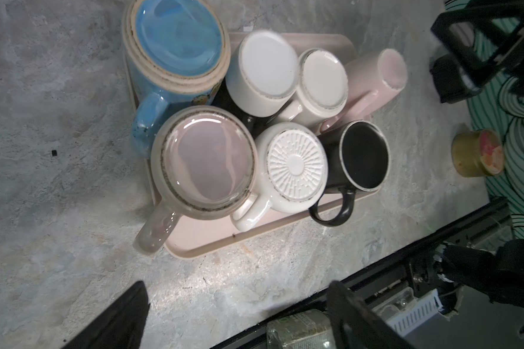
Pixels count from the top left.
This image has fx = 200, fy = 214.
(1) In the wrist camera image, what side-to-side and up-down translation aligns the tool tip with the blue mug (meters)? Return JSON. Positive means right and down.
Solution: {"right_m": -0.045, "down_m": -0.112}
(2) Tell me whether the tray located at column 197, row 237 is left or right of the end effector. Return JSON.
Solution: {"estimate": "left"}
(3) What is the projected distance from the fingertips to the tray located at column 197, row 237 along the approach direction (meters)? Return JSON.
Solution: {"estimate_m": 0.136}
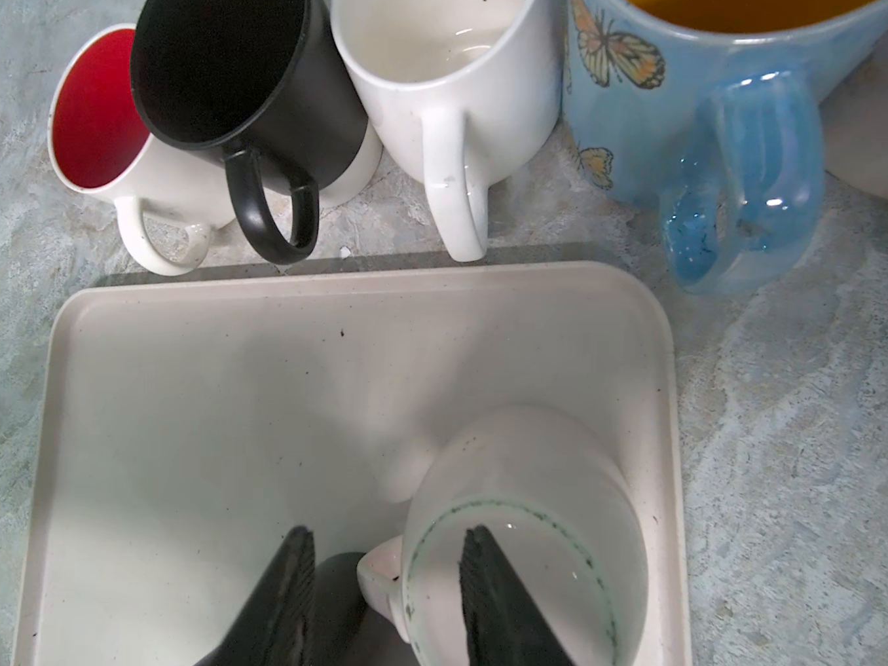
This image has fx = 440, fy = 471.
(4) In the wrist camera image, what side-to-side and up-down translation aligns the tool tip with the blue mug located at column 689, row 109 (meters)? Return JSON. Count right and down as positive.
Solution: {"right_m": 0.085, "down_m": -0.076}
(5) Tell me whether the white mug located at column 112, row 133 is left or right of the end effector. Return JSON.
Solution: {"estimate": "left"}
(6) What is the projected distance from the fingertips to the blue mug located at column 689, row 109 along the approach direction (meters)? Return JSON.
Solution: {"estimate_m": 0.068}
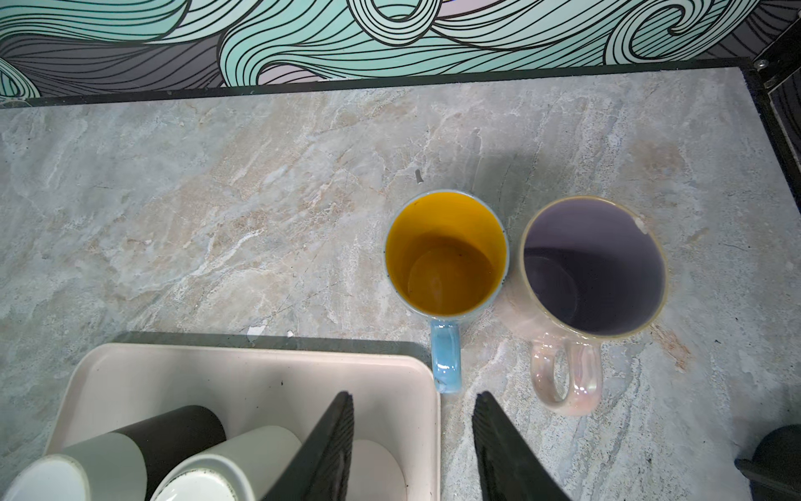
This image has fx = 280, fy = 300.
(7) Tell me whether the purple-lined mug is left or right of the end effector. Return JSON.
Solution: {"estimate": "right"}
(8) What is the projected distance from the fingertips to the purple-lined mug along the approach direction (meters)? Return JSON.
Solution: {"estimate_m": 0.162}
